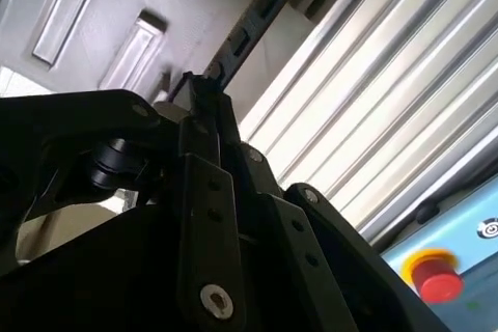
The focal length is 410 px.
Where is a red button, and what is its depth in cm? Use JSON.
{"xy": [438, 284], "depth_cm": 27.1}
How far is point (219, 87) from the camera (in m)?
0.155
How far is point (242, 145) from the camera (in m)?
0.126
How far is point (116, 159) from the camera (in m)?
0.104
